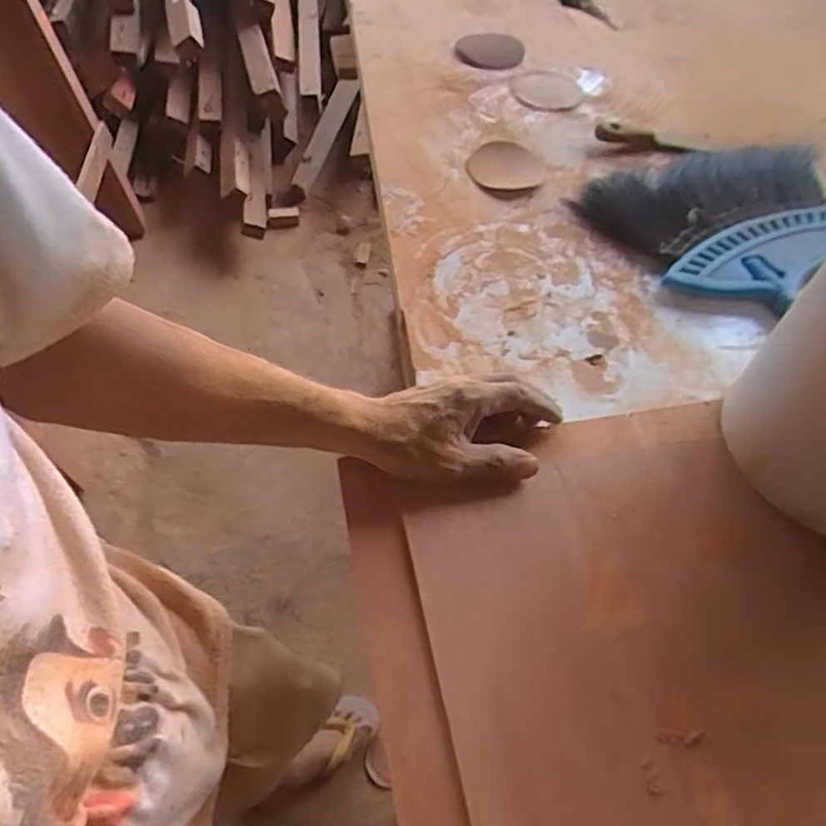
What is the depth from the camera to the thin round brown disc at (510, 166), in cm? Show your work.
Edges: (465, 166), (544, 166)
Real size across the line of sight ≈ 9.3 cm
Apparent size = 544 - 465 = 79 px
Focal length ≈ 640 px
Depth = focal length * real size / apparent size = 640 * 9.3 / 79 = 75.3 cm
